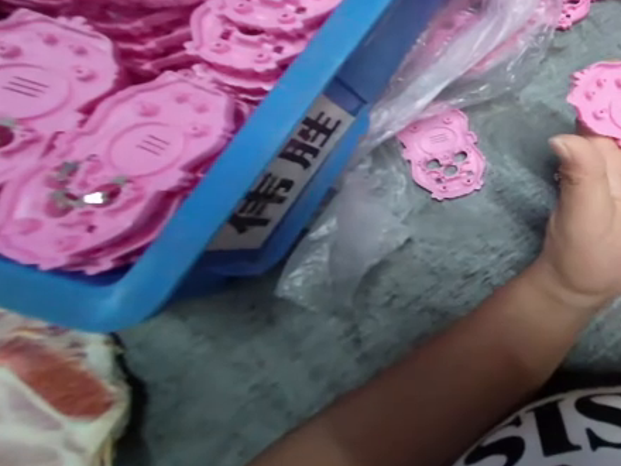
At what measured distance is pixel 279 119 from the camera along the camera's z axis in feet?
0.690

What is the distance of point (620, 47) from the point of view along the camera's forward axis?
261 millimetres

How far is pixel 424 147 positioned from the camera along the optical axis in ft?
1.092

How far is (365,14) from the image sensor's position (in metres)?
0.196

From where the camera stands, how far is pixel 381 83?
28.2cm

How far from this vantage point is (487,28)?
26.8 cm

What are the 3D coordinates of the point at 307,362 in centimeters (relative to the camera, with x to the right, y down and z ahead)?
(0.3, 10.4, 36.4)

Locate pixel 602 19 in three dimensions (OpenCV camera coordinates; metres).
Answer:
(0.192, -0.209, 0.269)

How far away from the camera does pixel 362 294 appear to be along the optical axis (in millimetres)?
350

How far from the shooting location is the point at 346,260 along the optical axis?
0.294 meters

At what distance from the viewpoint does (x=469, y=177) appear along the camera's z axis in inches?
12.32

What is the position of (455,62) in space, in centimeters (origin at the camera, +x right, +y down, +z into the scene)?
(7.2, -13.9, 27.8)
